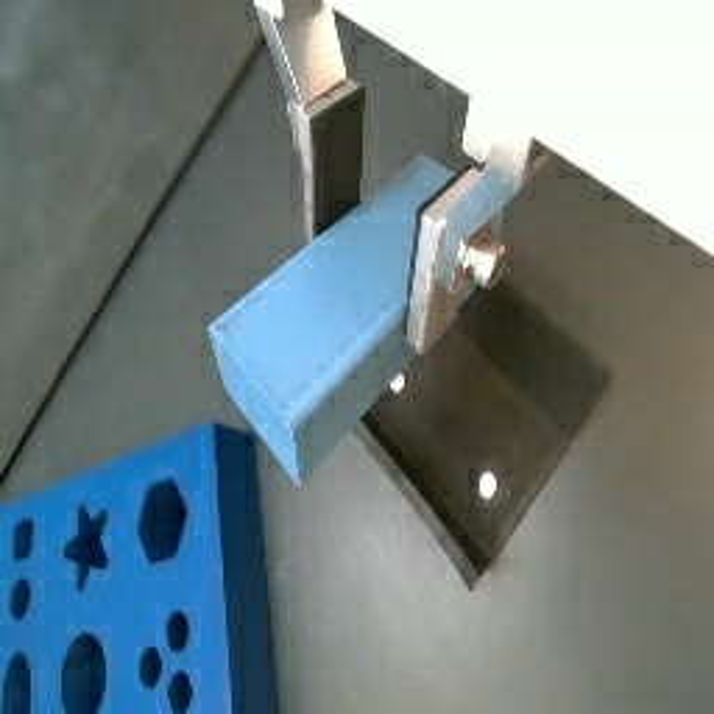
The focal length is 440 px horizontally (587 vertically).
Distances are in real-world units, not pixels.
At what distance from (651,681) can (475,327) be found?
0.17m

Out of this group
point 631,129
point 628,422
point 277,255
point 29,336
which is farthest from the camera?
point 29,336

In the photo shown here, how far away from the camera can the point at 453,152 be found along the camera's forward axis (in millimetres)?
322

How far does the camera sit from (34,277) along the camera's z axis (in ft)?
1.32

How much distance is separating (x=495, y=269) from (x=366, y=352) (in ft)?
0.14

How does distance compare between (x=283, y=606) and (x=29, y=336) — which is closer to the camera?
(x=283, y=606)

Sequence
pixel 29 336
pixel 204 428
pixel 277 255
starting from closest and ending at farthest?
1. pixel 204 428
2. pixel 277 255
3. pixel 29 336

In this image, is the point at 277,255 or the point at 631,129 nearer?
the point at 631,129

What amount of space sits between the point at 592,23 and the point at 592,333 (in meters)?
0.23

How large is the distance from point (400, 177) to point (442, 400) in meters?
0.14

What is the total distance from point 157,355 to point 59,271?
116mm

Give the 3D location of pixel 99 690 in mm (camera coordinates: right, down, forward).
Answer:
(-186, 184, 321)

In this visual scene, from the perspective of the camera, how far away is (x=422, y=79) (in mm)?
343

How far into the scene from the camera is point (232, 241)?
0.38 m

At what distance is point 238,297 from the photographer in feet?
1.22

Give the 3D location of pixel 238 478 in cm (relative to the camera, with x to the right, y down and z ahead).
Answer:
(-7.8, 6.3, 30.9)

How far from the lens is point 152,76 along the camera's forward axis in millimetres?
390

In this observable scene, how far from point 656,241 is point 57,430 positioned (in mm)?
510

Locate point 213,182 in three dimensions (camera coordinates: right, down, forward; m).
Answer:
(-0.126, -0.124, 0.405)

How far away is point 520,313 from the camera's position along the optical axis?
26.9 cm

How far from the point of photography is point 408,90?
1.135ft

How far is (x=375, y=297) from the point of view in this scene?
0.14 metres

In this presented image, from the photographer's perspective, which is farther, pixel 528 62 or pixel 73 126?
pixel 73 126
